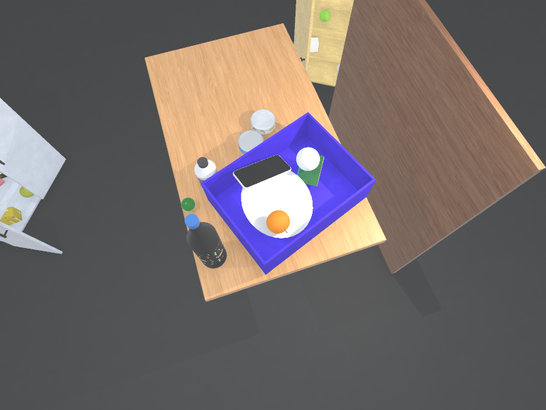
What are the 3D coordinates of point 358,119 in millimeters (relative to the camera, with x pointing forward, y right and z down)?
(1743, 421, -421)

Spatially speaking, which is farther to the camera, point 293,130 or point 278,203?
point 293,130

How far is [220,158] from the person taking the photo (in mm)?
1178

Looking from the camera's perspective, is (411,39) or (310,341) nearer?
(411,39)

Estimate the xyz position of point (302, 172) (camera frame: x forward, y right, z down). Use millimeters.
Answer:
(1085, 89, -99)

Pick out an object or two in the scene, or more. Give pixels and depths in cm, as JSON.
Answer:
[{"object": "phone", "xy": [261, 171], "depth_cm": 102.5}, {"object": "can", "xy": [263, 121], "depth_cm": 119.3}, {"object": "ball", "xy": [188, 204], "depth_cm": 107.1}]

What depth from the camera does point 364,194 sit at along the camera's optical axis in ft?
3.475

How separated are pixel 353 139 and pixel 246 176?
3.437 ft

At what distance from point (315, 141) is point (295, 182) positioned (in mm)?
181

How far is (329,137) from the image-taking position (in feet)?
3.506

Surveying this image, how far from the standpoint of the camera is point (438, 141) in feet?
3.886

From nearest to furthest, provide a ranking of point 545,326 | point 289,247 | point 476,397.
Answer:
point 289,247
point 476,397
point 545,326

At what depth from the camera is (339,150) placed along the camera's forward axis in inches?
42.12

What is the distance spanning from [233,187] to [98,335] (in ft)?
4.133

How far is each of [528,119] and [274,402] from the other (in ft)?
7.620

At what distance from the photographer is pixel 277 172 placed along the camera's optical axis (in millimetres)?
1028

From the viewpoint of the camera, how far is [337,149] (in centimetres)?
107.8

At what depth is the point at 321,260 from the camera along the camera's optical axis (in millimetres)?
1041
